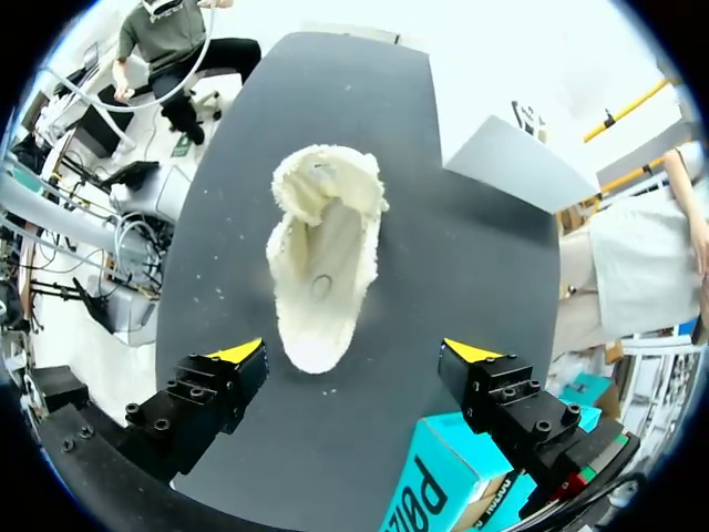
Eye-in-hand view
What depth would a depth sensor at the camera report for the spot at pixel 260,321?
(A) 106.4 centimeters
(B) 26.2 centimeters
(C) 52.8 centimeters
B

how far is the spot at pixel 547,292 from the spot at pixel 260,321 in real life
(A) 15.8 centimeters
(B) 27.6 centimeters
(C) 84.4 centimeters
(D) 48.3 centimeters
D

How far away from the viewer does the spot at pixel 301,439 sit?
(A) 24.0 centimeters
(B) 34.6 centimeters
A

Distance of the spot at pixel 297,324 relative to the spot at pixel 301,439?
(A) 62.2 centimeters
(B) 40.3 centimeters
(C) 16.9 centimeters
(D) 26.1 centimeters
C

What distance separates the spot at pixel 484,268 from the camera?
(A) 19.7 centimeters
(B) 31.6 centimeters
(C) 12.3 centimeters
B

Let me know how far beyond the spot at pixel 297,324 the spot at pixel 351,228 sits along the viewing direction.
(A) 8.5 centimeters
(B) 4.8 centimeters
B

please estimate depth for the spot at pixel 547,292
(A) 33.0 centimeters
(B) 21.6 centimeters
A

